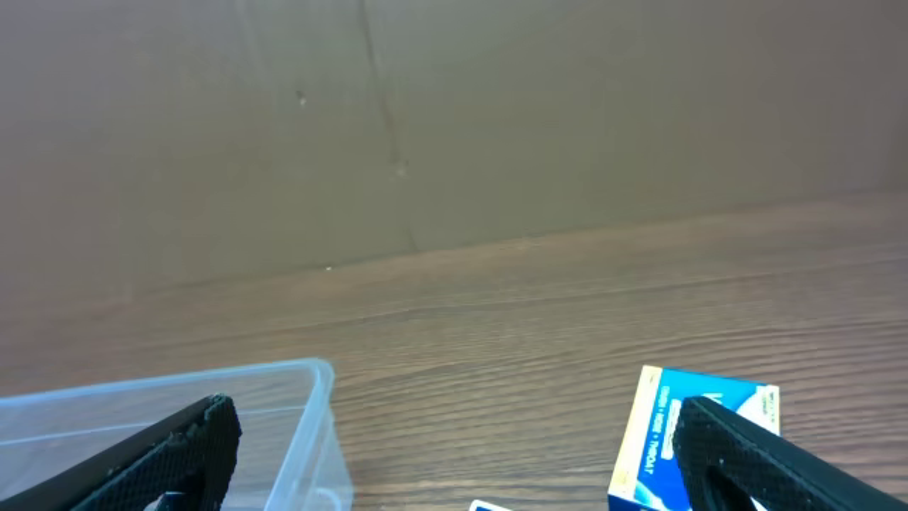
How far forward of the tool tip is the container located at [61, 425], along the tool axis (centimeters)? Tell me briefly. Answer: Roughly 16 cm ahead of the tips.
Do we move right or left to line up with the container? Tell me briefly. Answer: Looks like left.
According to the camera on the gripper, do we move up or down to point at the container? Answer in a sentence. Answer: The answer is down.
